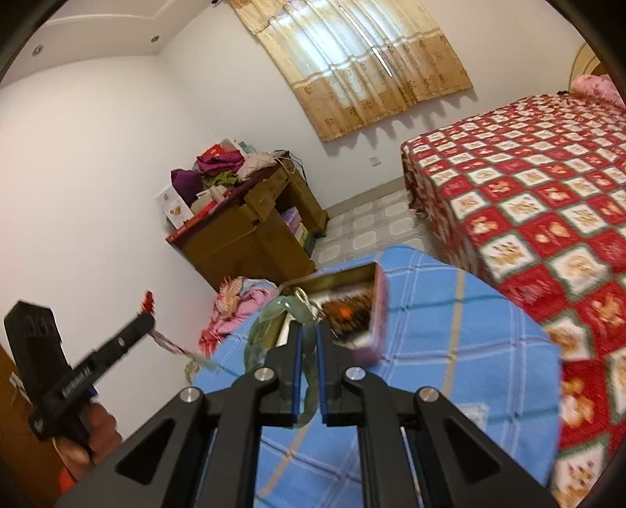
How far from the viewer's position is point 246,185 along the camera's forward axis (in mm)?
1242

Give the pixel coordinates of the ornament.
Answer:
(147,302)

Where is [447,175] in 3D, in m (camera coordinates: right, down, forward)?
(0.396, -0.255, 0.552)

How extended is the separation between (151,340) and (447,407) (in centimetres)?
135.9

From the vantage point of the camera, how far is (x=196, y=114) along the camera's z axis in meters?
1.863

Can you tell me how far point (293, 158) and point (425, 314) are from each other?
6.820 feet

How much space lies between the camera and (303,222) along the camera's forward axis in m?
2.032

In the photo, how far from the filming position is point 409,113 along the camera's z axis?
159.0cm

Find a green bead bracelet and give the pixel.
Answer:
(270, 319)

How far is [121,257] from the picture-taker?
1020 mm

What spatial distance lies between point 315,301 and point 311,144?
6.254 feet

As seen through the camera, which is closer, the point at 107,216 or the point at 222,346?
the point at 222,346

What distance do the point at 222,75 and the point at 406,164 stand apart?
1851 mm

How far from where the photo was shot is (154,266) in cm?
120.8

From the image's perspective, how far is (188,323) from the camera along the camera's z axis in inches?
51.17

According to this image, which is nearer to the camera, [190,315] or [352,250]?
[190,315]

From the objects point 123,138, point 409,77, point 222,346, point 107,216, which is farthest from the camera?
point 409,77

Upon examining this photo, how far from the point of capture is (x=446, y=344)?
0.764 feet

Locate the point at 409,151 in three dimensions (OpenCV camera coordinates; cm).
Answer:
(45.9, -50.6, 89.8)
